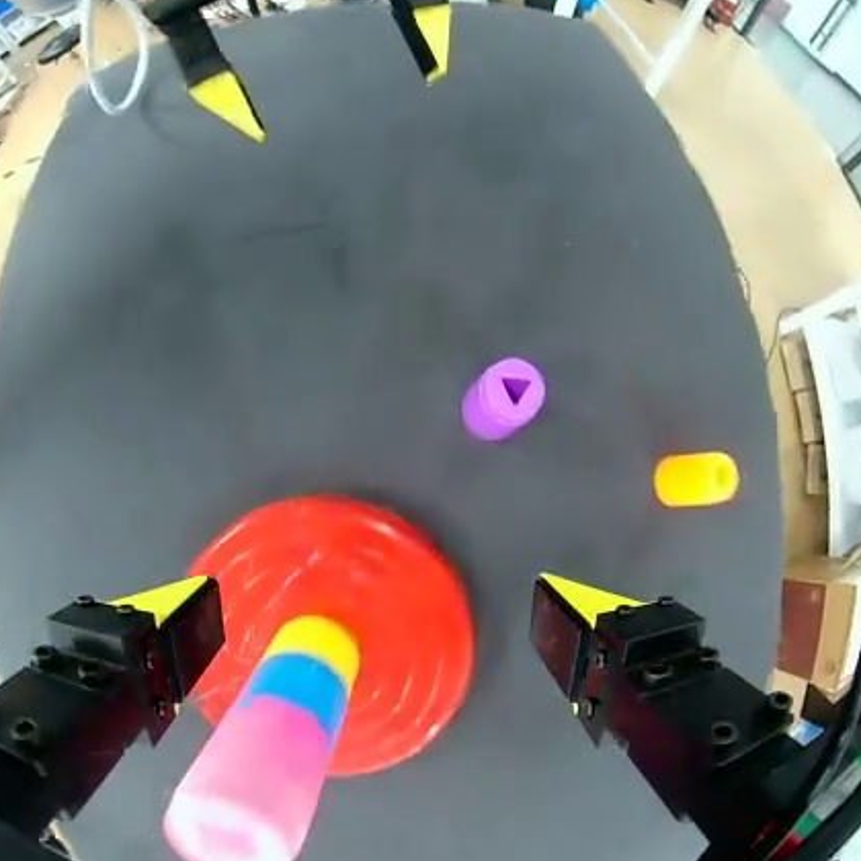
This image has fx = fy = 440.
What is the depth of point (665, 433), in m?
0.235
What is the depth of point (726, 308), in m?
0.243
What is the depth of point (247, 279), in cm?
25.6
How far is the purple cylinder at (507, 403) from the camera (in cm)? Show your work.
Real size ≈ 3.0 cm
Opposite edges: (480, 376), (526, 423)
Size in the image = √((526 − 480)² + (423 − 376)²) = 66 px
Distance from the camera = focal length × real size / size in the image = 440 × 3.0 / 66 = 20.0 cm
